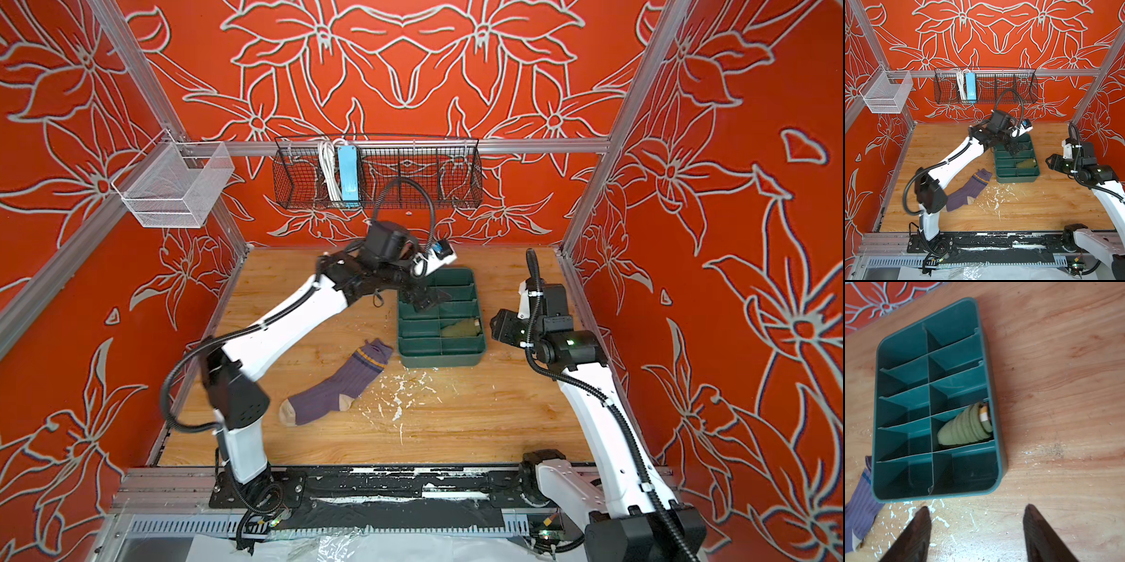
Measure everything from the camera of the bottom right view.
1. State the lateral offset of the teal divided tray at <899, 346> with respect to the gripper tips. I need it in cm.
left by 16.9 centimetres
2. Follow the gripper's pointing line: does it get within 2.3 centimetres of the olive green sock at <962, 428>? Reply YES or NO.
NO
3. Looking through the gripper camera, what's the vertical distance between the gripper's aim line and the teal divided tray at <899, 346> (cm)?
up by 4.9 centimetres
4. How far forward until the jaws are level with the olive green sock at <962, 428> (cm)?
about 16.3 centimetres
